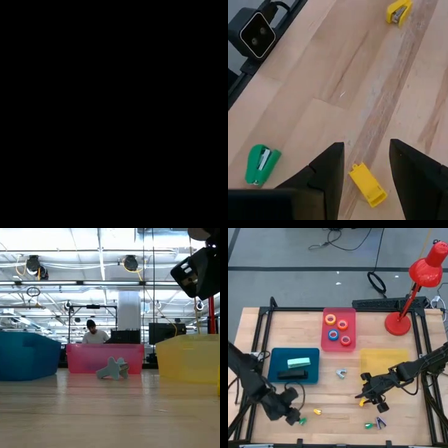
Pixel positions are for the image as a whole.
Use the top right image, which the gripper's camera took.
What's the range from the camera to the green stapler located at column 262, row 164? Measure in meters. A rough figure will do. about 0.20 m
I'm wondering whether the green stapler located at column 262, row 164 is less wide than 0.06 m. yes
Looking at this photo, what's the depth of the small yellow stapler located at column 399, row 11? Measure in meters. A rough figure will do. about 0.26 m
